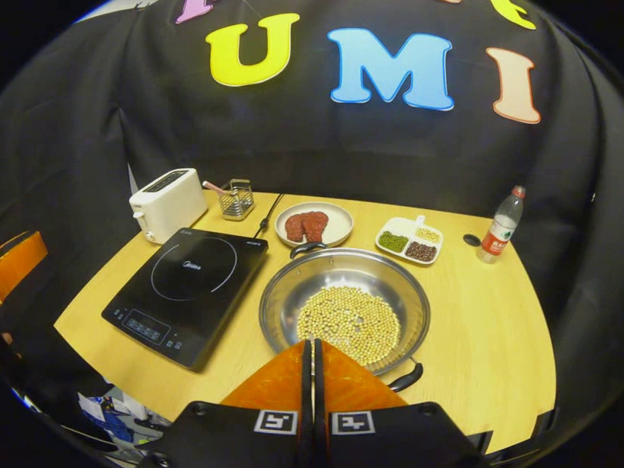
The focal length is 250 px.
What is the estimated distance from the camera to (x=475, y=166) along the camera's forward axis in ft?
1.93

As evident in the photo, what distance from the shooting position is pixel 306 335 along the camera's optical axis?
0.39m

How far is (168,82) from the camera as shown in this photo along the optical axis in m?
0.61

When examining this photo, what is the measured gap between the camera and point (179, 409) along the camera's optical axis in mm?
251

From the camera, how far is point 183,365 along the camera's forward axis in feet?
0.91

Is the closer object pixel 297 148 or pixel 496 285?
pixel 496 285

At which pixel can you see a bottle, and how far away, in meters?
(502, 224), 0.432 meters

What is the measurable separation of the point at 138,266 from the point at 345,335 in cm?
57.4

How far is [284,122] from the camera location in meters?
0.66

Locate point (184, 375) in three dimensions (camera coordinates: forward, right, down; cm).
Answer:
(30.9, -22.0, 27.2)

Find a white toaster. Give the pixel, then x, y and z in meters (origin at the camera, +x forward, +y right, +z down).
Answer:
(167, 204), at (0.578, -0.392, -0.095)

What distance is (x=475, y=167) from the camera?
590 millimetres

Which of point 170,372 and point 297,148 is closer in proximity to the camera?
point 170,372

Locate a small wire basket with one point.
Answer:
(237,198)

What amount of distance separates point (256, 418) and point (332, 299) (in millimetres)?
407

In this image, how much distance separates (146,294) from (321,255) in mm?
364

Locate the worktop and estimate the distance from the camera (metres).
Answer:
(497, 358), 0.291 metres

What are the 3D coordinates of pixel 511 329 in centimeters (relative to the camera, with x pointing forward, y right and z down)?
(33.4, 40.6, 21.5)

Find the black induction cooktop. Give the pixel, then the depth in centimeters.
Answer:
(192, 289), 41.0 centimeters

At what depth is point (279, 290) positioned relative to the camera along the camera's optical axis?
0.41 m

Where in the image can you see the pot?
[344,309]

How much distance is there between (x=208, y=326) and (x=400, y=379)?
318 mm

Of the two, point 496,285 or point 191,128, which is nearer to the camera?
point 496,285
